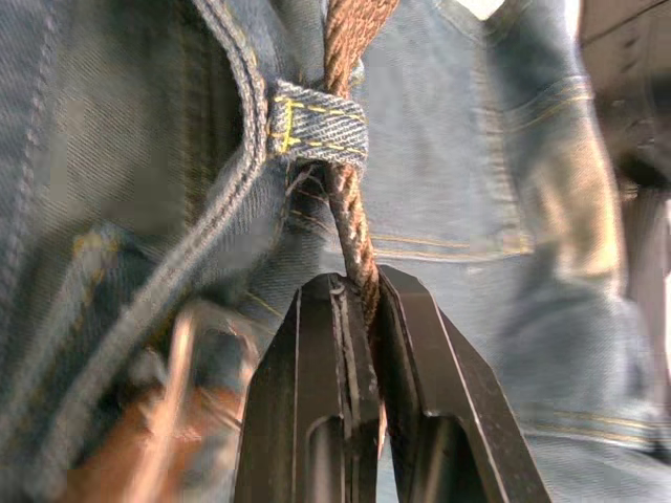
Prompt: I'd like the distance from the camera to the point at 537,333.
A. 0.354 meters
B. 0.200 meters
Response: B

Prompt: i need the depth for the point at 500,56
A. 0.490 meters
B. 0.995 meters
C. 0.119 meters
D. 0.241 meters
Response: D

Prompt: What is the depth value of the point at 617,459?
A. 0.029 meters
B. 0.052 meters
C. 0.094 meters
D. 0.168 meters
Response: D

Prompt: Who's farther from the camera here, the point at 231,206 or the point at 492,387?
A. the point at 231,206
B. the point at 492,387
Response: A

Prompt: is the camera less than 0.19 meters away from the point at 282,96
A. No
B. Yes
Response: B

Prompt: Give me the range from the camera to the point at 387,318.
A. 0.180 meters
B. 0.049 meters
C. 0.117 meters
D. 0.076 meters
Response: D

